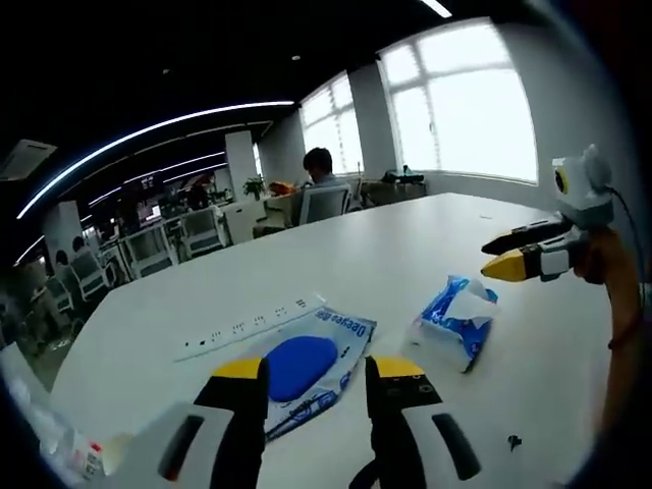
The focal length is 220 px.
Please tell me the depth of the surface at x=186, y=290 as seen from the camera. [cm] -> The camera's distance to the surface at x=186, y=290 comes out to 51.9 centimetres.
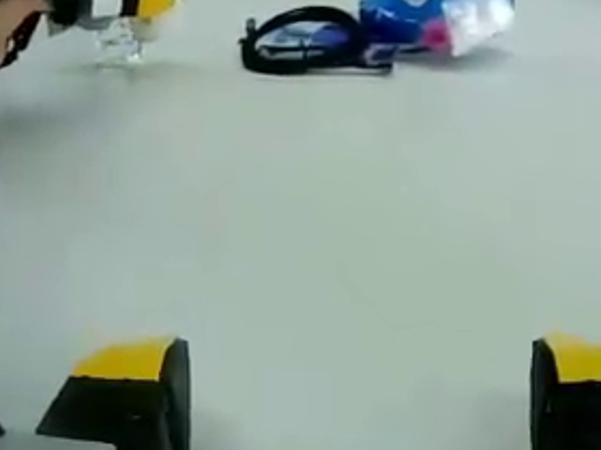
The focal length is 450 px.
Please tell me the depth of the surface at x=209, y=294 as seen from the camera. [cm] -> The camera's distance to the surface at x=209, y=294 comes out to 18.1 centimetres.
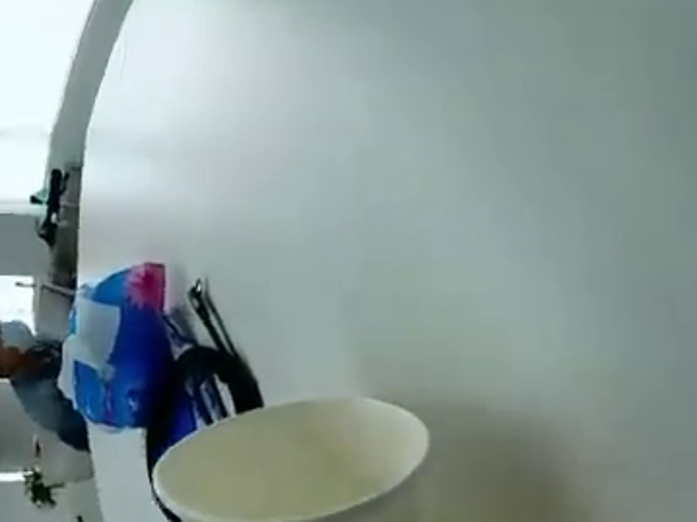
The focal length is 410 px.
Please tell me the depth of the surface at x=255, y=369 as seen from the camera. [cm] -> The camera's distance to the surface at x=255, y=369 comes out to 22.5 centimetres.
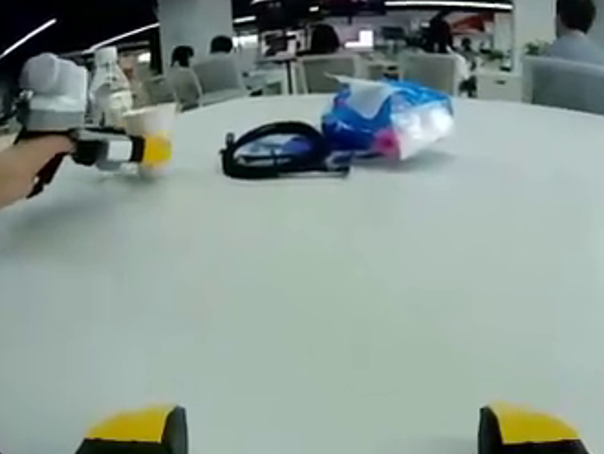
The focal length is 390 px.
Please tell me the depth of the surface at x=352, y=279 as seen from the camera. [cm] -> The camera's distance to the surface at x=352, y=279 comes out to 22.6 centimetres.
